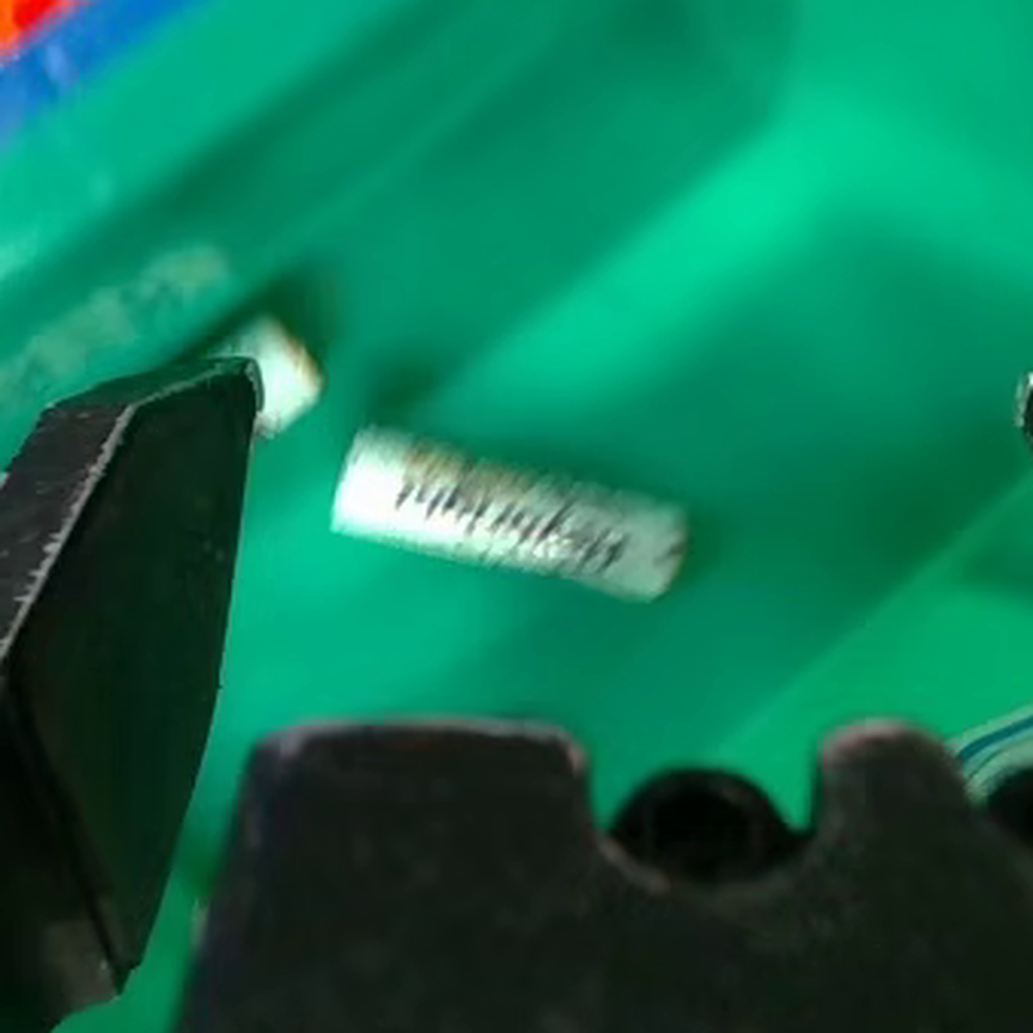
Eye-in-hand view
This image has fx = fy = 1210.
How long is the batteries, measured along its longest visible side?
A. 3.1 cm
B. 8.9 cm
C. 1.8 cm
D. 5.2 cm
Answer: D
How broad is the batteries?
Answer: 1.5 cm
